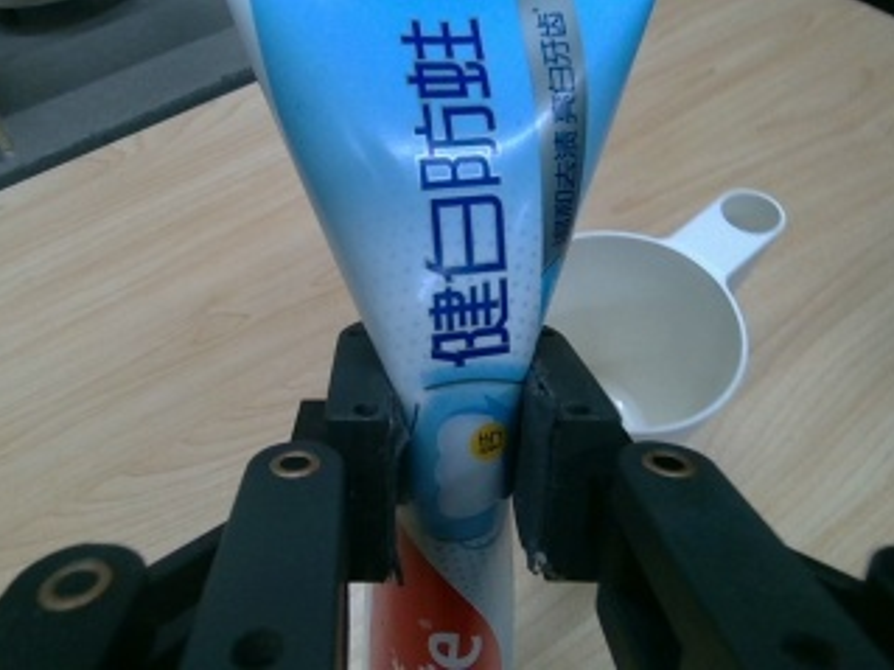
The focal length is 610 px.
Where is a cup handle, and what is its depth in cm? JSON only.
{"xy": [724, 239], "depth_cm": 20.4}
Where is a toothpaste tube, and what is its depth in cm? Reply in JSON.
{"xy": [444, 96], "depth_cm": 7.7}
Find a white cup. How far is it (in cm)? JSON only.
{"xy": [645, 312], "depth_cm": 22.8}
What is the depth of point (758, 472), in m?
0.26
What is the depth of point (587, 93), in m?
0.08
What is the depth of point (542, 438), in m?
0.08
